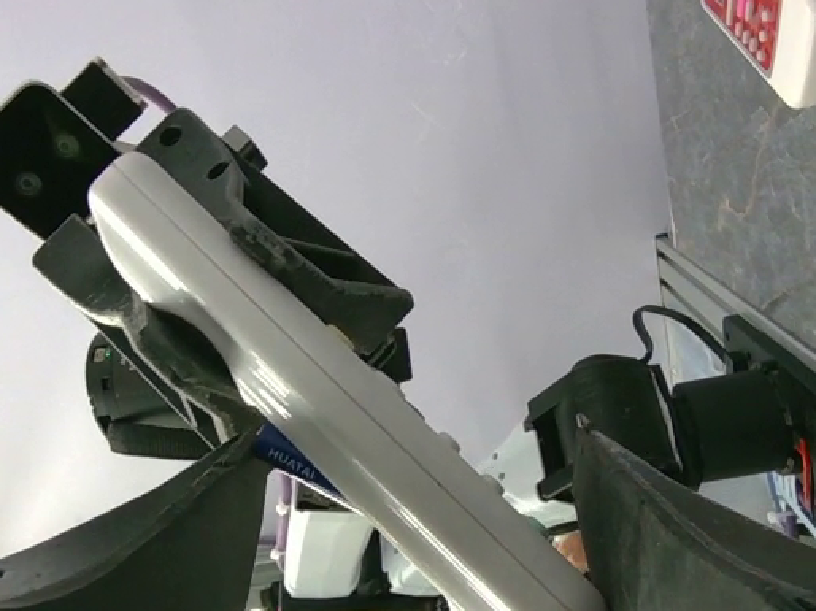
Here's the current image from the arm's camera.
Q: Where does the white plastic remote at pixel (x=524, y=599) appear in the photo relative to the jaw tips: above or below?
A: The white plastic remote at pixel (x=524, y=599) appears below the jaw tips in the photo.
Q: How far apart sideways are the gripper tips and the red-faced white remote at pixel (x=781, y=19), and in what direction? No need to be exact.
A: Probably 16cm right.
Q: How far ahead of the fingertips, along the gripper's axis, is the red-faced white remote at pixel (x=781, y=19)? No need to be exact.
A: 23cm more.
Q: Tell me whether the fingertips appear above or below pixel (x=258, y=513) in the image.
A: In the image, the fingertips are above pixel (x=258, y=513).
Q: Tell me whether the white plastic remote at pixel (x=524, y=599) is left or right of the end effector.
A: My answer: right.
